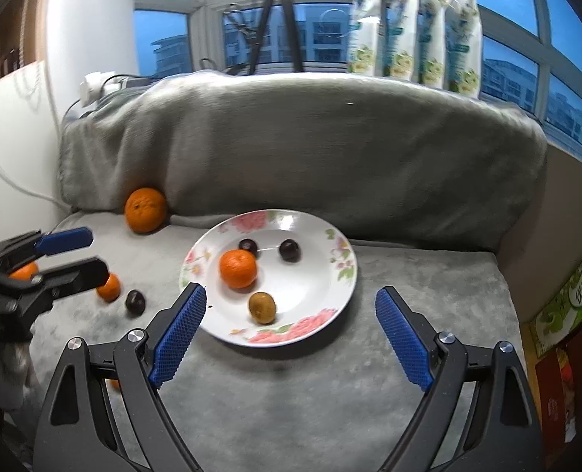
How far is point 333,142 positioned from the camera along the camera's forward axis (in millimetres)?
227

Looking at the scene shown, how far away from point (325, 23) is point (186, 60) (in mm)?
605

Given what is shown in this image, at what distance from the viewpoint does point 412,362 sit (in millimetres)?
71

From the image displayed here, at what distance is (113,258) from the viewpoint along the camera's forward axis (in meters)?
0.281

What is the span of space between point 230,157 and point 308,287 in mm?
166

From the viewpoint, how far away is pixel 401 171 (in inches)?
9.04

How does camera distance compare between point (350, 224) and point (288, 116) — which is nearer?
point (288, 116)

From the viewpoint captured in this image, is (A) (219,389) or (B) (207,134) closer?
(A) (219,389)

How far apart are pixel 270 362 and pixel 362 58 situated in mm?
431

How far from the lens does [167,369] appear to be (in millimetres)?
66

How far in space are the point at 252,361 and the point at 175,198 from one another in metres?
0.261

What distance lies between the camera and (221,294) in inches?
9.34

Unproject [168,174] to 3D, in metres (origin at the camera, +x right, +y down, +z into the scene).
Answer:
(-0.179, -0.088, 0.305)

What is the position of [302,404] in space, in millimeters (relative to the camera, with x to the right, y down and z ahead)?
(10, 135, 155)

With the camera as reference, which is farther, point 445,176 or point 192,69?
point 192,69

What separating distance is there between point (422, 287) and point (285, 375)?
17.0 centimetres

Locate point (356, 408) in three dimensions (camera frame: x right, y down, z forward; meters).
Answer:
(0.052, 0.139, 0.149)

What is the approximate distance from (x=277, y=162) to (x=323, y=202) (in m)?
0.073

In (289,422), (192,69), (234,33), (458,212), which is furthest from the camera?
(192,69)

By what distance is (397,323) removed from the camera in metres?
0.088

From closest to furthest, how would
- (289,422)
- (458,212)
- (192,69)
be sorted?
1. (289,422)
2. (458,212)
3. (192,69)

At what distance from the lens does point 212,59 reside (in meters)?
0.785

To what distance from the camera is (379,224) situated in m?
0.279
